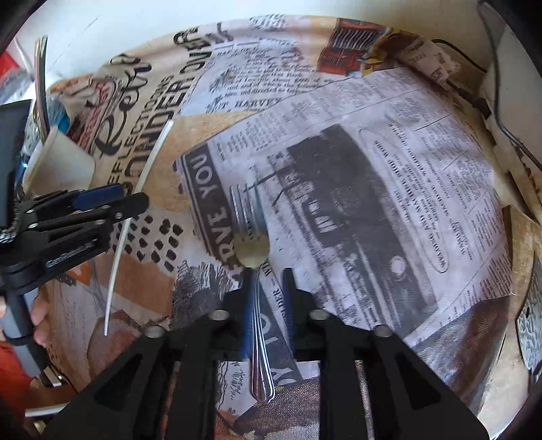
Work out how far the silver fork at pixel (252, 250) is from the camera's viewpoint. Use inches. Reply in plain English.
Relative to the camera, the silver fork at pixel (252, 250) sits at a depth of 5.5in.
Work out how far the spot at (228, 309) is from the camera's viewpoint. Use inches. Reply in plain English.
Relative to the camera, the spot at (228, 309) sits at a depth of 3.3in.
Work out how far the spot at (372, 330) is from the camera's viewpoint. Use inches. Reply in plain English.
Relative to the camera, the spot at (372, 330) sits at a depth of 2.6in.
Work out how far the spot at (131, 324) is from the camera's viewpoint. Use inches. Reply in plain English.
Relative to the camera, the spot at (131, 324) sits at a depth of 5.6in.
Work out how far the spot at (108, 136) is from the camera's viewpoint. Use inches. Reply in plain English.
Relative to the camera, the spot at (108, 136) sits at a depth of 8.8in.
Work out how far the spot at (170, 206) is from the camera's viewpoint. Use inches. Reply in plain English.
Relative to the camera, the spot at (170, 206) sits at a depth of 6.5in.
